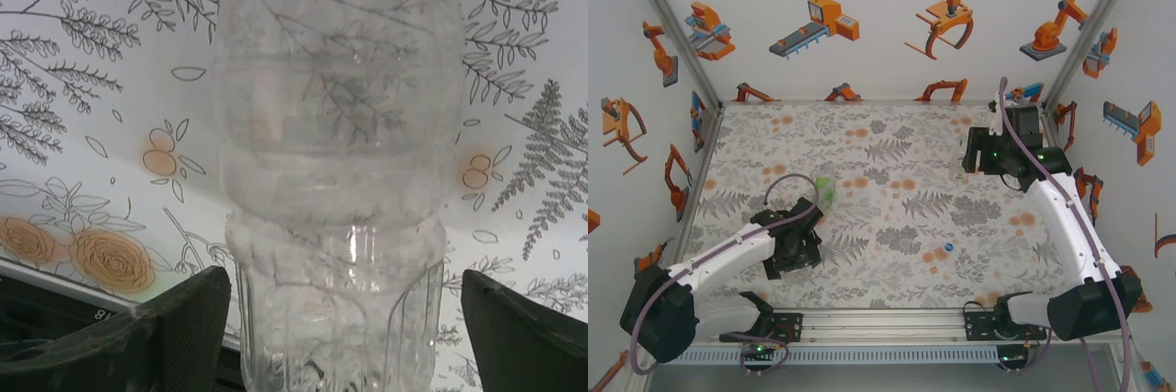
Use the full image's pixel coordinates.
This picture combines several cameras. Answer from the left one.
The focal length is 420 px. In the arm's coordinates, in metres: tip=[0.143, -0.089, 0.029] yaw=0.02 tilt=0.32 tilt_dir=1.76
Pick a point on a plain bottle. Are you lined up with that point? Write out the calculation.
Plain bottle: at (339, 158)
Where the gripper would land: (347, 234)
Error right in the image ≈ -0.002 m
Error up in the image ≈ 0.040 m
Image right, in the arm's axes = (cos(yaw), sin(yaw)) = (cos(0.02), sin(0.02)) = (1.000, 0.020)
Image up, in the arm's axes = (-sin(yaw), cos(yaw)) = (-0.020, 1.000)
Move = error right × image right + error up × image up = -0.002 × (1.000, 0.020) + 0.040 × (-0.020, 1.000) = (-0.003, 0.040) m
Goal = tip + move = (0.143, -0.089) + (-0.003, 0.040) = (0.140, -0.049) m
Distance to move = √((-0.003)² + 0.040²) = 0.040 m
Lined up (within 0.02 m)? 0.040 ≥ 0.02, so no
